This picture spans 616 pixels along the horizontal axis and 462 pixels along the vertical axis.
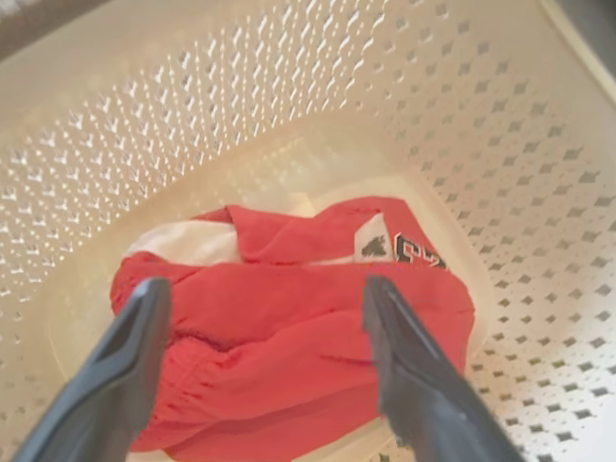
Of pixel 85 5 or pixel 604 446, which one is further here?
pixel 604 446

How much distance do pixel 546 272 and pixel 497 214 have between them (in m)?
0.038

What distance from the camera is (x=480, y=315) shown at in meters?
0.289

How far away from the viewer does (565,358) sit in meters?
0.227

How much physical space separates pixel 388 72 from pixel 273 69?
60 millimetres

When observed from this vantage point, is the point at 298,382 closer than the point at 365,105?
Yes

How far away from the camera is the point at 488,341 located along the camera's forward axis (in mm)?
275

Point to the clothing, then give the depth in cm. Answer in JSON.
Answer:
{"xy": [286, 338], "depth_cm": 21.4}

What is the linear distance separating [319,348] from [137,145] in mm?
124

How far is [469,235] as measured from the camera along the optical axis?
288 millimetres

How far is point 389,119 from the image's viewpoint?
0.920 feet

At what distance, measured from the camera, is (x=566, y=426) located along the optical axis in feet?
0.662

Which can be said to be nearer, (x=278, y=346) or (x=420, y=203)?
(x=278, y=346)

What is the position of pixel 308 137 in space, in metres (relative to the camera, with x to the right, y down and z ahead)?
(0.000, -0.057, 0.300)

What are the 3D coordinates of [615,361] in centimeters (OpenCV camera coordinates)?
(12.6, 5.4, 20.3)

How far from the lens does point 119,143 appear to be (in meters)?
0.213

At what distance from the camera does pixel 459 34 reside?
21.9cm
